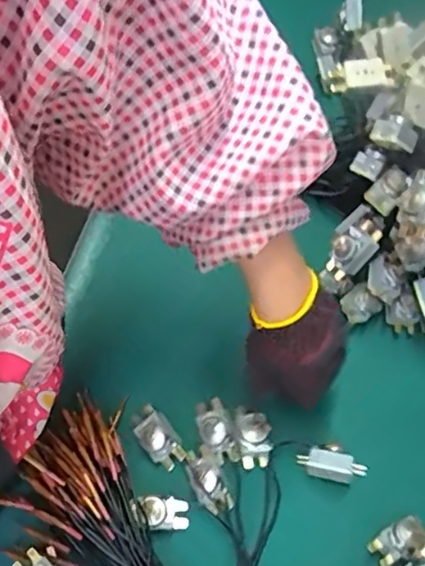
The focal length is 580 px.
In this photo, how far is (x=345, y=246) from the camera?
57.1 cm

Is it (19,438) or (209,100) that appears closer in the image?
(209,100)

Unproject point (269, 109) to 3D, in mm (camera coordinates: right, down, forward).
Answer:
(30, -98, 353)

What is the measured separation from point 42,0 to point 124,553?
38.8 centimetres

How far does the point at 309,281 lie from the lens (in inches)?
17.29

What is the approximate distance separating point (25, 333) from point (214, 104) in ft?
0.52

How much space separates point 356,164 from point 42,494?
422mm

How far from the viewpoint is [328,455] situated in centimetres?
50.9

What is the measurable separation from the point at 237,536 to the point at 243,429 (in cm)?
9.3

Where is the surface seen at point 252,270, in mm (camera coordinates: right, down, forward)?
(27, -7, 423)

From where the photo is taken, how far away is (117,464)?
0.48 meters

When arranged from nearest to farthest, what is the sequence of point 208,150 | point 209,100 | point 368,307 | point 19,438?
point 209,100, point 208,150, point 19,438, point 368,307

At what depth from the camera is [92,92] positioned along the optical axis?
0.27 metres

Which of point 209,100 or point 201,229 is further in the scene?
point 201,229

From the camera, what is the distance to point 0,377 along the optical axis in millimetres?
295

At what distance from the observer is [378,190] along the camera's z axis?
0.56 m

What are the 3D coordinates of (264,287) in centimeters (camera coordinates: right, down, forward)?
(3.6, 0.5, 42.6)

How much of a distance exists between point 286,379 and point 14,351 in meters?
0.34

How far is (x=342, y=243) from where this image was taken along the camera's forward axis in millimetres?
575

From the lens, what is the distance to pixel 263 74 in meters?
0.36

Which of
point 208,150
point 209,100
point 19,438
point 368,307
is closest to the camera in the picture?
point 209,100

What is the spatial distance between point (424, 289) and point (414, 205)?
0.09 m

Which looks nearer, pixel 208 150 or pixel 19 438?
pixel 208 150
